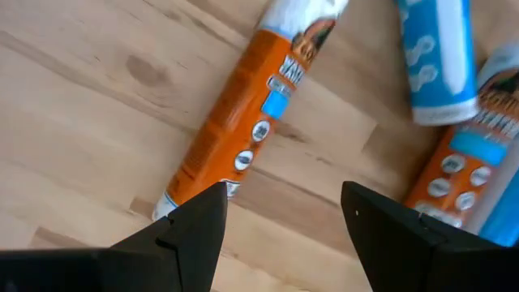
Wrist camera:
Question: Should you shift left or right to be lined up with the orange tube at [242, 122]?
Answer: left

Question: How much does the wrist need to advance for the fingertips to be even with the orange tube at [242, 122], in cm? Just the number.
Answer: 8.2

